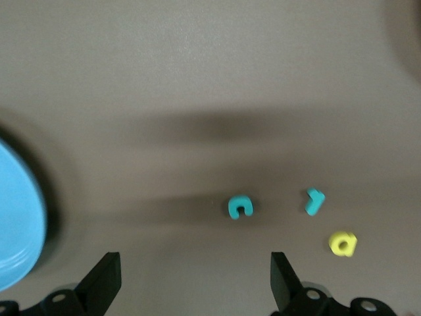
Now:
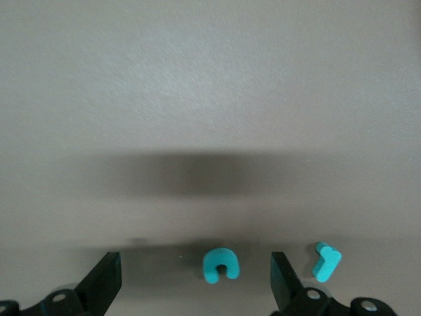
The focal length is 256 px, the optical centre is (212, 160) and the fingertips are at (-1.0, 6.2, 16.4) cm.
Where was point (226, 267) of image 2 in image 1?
[244, 208]
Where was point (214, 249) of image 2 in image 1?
[235, 196]
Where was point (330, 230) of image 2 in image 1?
[317, 179]
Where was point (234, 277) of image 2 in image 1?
[250, 214]
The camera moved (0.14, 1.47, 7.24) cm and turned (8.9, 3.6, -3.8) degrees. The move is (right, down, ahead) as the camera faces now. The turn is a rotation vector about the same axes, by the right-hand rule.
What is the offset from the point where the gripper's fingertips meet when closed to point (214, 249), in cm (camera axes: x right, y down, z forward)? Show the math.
In image 1: (235, 196)
Lens distortion: small, but the point shifts too little to triangulate reliably
Estimated depth ≈ 17.9 cm
Right of the camera = (x - centre x) × depth / focal length = (214 - 212) × 17.9 / 256 = 0.1 cm
Down from the camera = (y - centre y) × depth / focal length = (249 - 160) × 17.9 / 256 = 6.2 cm
Offset = (right, down, depth) - fingertips = (0.1, 6.2, 17.9) - (-1.0, 6.2, 16.4) = (1.1, 0.0, 1.5) cm
If I closed now, would that point be between the fingertips? maybe
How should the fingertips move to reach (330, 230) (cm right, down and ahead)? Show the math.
In image 1: (317, 179)
Lens distortion: small
Corrected for the turn = (317, 179) rotated by (-8.9, -3.6, 3.8) degrees = (298, 225)
Parallax in x = 298 - 330 = -32 px
Pixels from centre = 298 - 212 = 86 px
Depth = (focal length × move right - pixels from centre × move ahead) / parallax = (256 × 0.14 - 86 × 7.24) / (-32) = (35.84 - 622.64) / (-32) = -586.8 / (-32) = 18.3 cm
Right of the camera = (x - centre x) × depth / focal length = (330 - 212) × 18.3 / 256 = 8.4 cm
Down from the camera = (y - centre y) × depth / focal length = (230 - 160) × 18.3 / 256 = 5.0 cm
Offset = (right, down, depth) - fingertips = (8.4, 5.0, 18.3) - (-1.0, 6.2, 16.4) = (9.4, -1.2, 1.9) cm
If I closed now, would that point be between the fingertips? no
